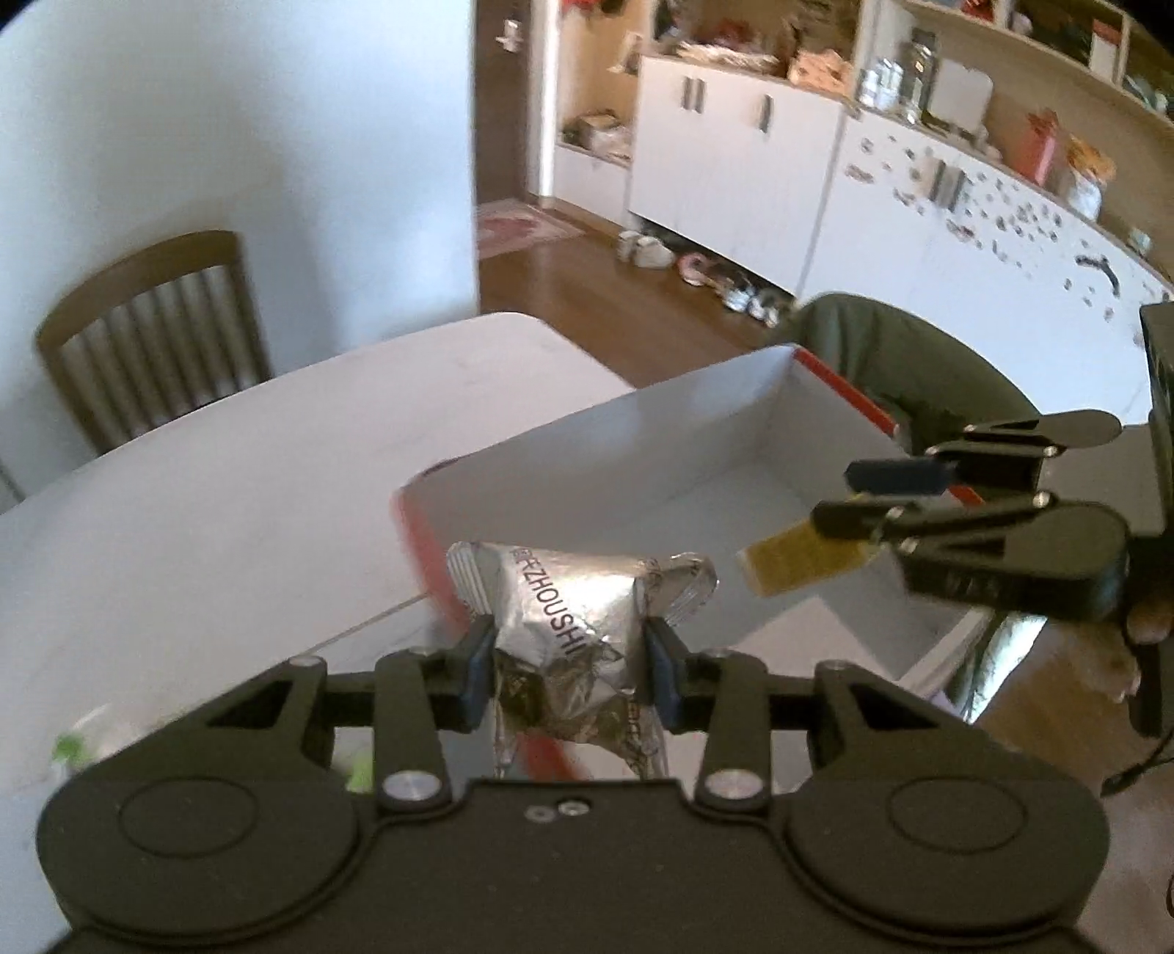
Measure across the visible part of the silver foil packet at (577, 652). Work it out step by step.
Physical size ≈ 4.7 cm
Edge pixels: (573, 741), (582, 555)
Size in the image = √((582 - 573)² + (741 - 555)²) = 186 px
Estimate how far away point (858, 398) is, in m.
0.288
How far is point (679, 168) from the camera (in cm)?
175.3
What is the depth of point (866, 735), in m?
0.064
